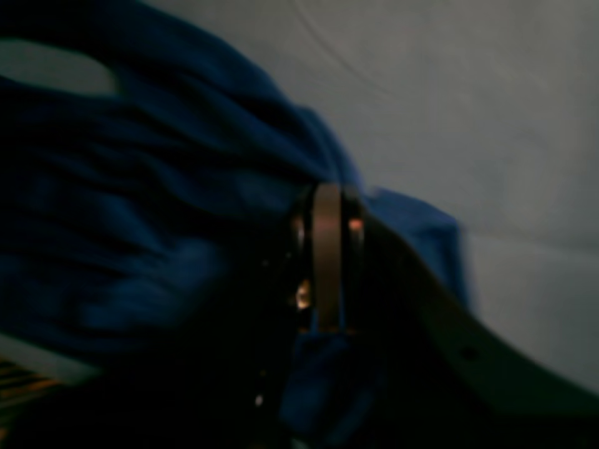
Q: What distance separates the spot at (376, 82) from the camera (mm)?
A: ~231 mm
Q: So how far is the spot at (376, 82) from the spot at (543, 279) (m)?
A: ~0.163 m
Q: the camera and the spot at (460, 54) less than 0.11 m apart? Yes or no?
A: no
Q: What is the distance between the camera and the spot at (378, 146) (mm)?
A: ~224 mm
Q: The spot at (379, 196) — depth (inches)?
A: ~8.5 in
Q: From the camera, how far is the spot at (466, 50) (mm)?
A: ~214 mm
